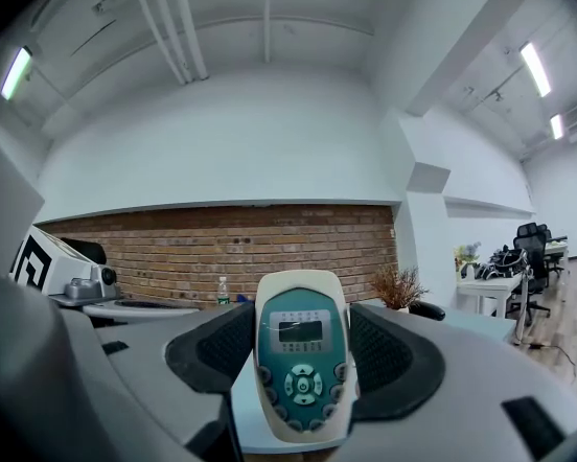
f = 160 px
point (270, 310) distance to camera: 7.1 cm
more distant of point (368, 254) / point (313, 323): point (368, 254)
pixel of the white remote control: (302, 368)
